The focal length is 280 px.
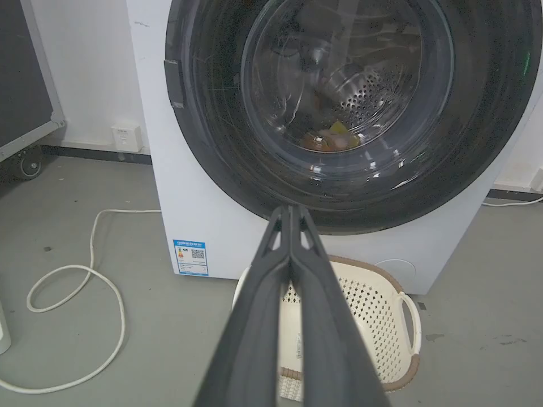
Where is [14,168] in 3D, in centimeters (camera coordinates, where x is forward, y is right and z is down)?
(97.9, -87.4, -11.9)

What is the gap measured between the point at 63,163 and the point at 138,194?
0.41 m

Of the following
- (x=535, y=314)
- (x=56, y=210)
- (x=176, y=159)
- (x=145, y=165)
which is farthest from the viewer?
(x=145, y=165)

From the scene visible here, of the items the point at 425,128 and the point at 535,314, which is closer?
the point at 425,128

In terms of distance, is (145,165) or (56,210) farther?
(145,165)

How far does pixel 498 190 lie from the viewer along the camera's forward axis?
3.297 ft

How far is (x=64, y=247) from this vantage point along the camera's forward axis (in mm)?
756

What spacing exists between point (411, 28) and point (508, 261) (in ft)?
2.63

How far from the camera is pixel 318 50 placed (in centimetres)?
41.4

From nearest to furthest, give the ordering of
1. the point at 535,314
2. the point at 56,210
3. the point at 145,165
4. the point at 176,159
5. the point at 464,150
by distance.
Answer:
1. the point at 464,150
2. the point at 176,159
3. the point at 535,314
4. the point at 56,210
5. the point at 145,165

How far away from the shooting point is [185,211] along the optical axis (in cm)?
55.3

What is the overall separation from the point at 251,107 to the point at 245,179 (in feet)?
0.38

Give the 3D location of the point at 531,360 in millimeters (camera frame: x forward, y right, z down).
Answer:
(527, 591, 359)

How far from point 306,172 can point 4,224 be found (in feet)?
2.96

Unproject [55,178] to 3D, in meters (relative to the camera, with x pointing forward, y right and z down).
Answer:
(1.023, -0.767, -0.087)

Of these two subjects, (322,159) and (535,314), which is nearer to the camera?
(322,159)

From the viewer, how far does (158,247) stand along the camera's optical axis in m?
0.76

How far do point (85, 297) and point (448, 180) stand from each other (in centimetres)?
78.0

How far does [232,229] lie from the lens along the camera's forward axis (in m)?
0.57

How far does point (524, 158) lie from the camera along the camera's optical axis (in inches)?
37.32

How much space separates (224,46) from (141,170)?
2.691ft

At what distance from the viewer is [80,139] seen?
1130 mm

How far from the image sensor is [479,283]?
0.70 m
